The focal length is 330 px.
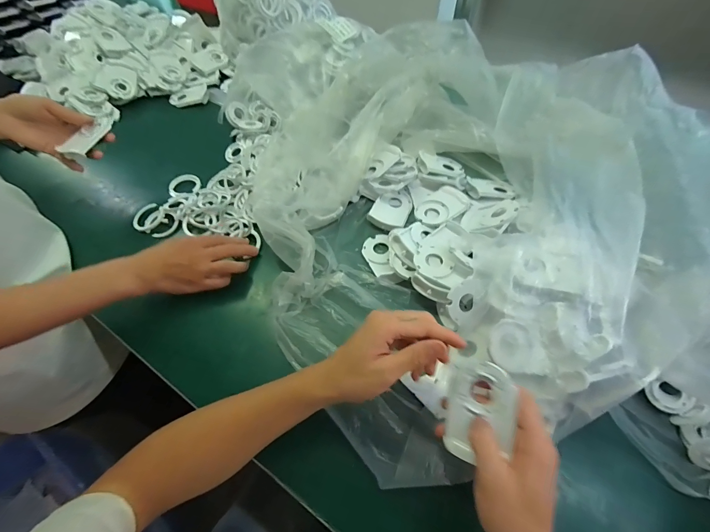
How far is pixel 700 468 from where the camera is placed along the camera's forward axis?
1.104ft

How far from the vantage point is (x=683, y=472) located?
0.332 meters

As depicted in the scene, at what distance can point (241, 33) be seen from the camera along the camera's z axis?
75.3 cm

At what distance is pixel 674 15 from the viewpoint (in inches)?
56.12

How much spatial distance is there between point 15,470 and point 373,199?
119.3 centimetres

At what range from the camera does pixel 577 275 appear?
35.6cm

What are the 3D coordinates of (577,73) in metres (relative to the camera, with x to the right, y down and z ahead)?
(0.439, -0.379, 0.653)

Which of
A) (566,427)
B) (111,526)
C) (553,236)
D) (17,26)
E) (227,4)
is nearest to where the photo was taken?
(111,526)

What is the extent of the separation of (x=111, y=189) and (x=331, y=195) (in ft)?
1.334

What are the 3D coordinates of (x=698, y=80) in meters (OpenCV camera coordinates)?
(1.528, -0.824, 1.471)

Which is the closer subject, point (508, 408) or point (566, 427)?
point (508, 408)

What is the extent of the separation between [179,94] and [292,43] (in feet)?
0.954

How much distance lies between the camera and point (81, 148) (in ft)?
1.625

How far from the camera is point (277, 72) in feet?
2.011

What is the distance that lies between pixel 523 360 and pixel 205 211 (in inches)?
19.50

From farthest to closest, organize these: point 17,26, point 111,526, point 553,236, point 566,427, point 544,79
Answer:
point 17,26, point 544,79, point 553,236, point 566,427, point 111,526

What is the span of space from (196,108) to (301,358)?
65.6 cm

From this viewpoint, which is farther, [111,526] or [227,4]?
[227,4]

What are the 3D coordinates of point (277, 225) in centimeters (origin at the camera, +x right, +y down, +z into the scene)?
(-10.5, -5.6, 45.6)

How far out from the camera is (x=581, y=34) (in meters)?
1.650

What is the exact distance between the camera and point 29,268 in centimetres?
45.0

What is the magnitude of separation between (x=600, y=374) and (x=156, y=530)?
97.3 centimetres

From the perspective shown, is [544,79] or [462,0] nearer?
[544,79]
